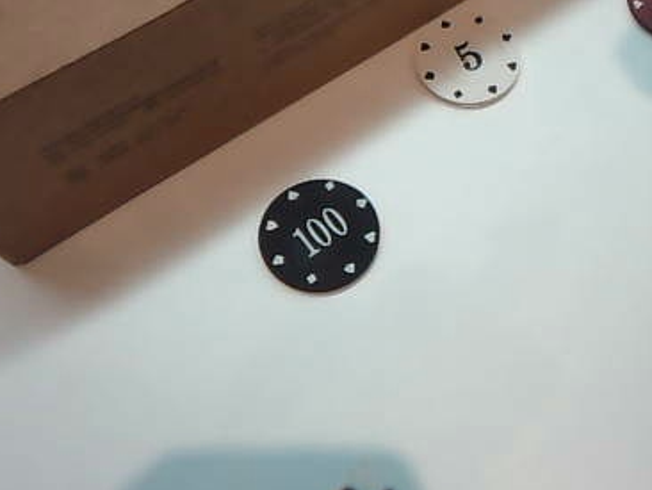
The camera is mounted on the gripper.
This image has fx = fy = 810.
Operator: Suppose a sheet of paper hides the photo's left half. Would most of the white chip @ (467, 61) be hidden?
Robot: no
Operator: To wedge a folded napkin into the gap between the white chip @ (467, 61) and the black chip @ (317, 234), which side of the black chip @ (317, 234) should it go against, from the camera's view: left or right?
Robot: right
